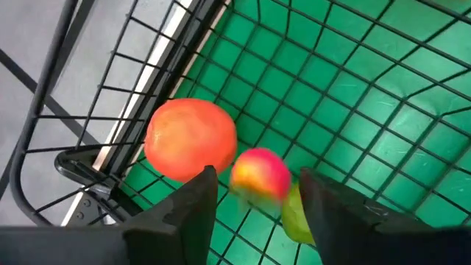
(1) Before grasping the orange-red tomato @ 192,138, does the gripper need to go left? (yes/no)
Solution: yes
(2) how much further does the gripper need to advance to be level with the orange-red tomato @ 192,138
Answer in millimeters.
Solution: The orange-red tomato @ 192,138: 65 mm.
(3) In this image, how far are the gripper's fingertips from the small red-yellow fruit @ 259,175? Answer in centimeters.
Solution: Estimated at 0.4 cm.
